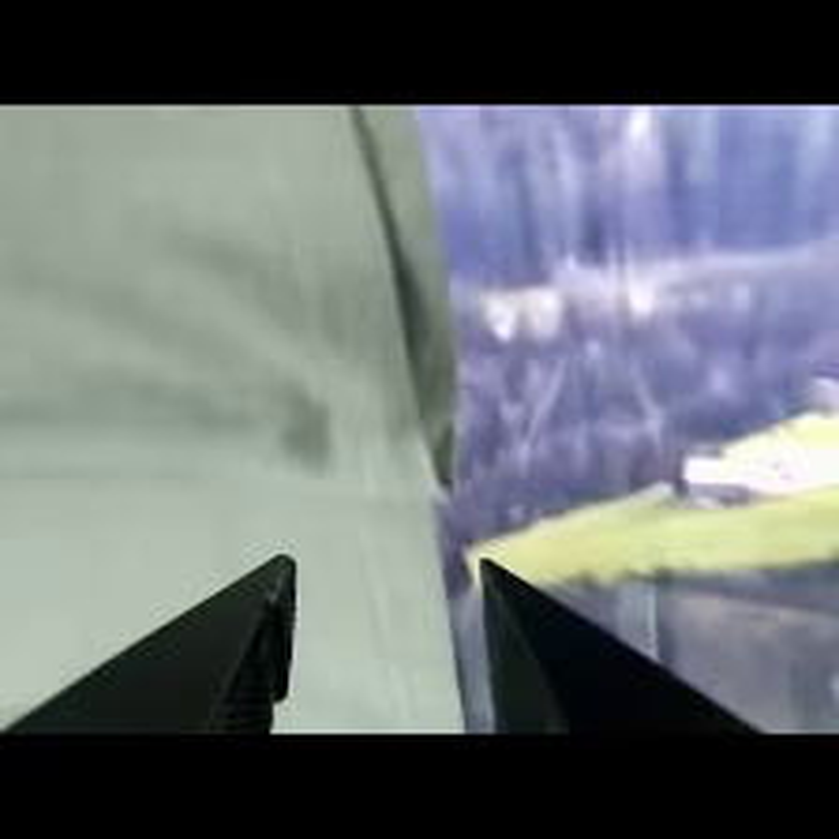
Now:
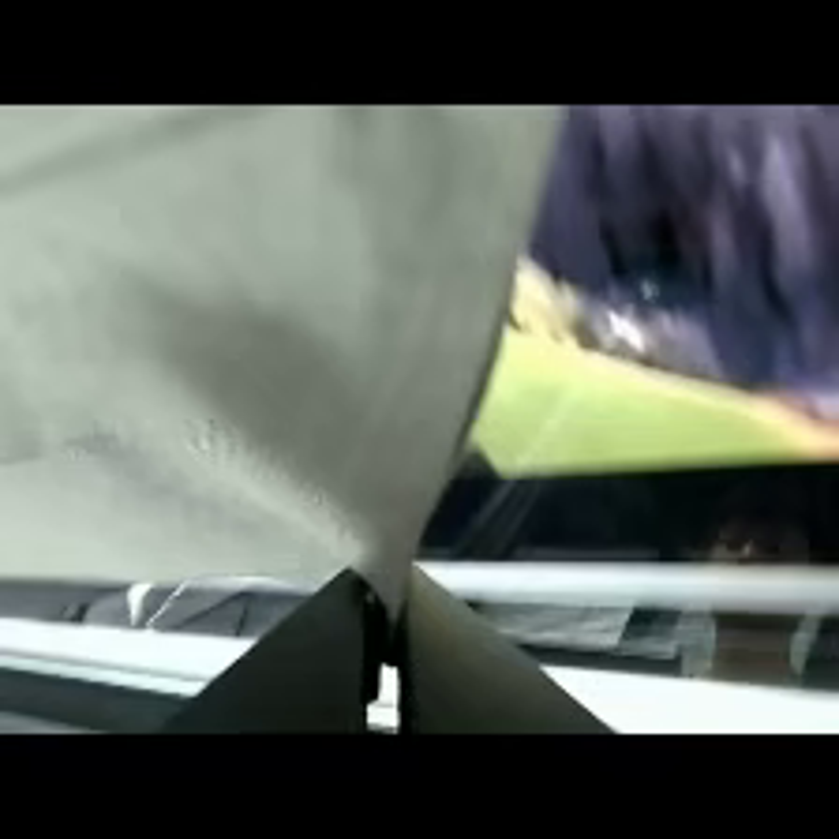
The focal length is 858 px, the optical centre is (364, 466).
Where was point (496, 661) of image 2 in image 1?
on the gripper
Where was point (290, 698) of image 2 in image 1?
on the gripper
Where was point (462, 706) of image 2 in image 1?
on the gripper
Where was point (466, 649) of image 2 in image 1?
on the gripper
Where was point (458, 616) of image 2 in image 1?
on the gripper
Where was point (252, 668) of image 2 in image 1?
on the gripper
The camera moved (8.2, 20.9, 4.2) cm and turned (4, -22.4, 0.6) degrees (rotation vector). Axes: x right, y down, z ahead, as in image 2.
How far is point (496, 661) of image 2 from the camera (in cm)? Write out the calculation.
Same point in image 1: it moves with the camera, so can't triangulate
Estimated depth ≈ 14.6 cm
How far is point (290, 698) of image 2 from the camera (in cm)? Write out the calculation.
Same point in image 1: it moves with the camera, so can't triangulate
Estimated depth ≈ 12.8 cm
